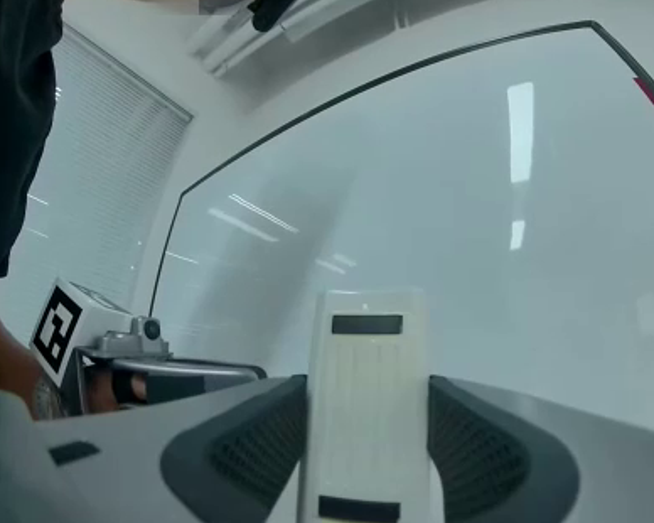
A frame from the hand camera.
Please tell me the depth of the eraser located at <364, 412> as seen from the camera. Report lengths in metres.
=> 0.096 m.
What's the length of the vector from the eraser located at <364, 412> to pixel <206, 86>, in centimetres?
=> 184.7 cm.
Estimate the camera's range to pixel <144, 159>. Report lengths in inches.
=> 42.9 in.
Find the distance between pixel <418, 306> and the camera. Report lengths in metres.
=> 0.104 m.
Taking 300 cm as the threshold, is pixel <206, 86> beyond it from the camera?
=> No.
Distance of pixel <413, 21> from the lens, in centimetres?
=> 91.8 cm.
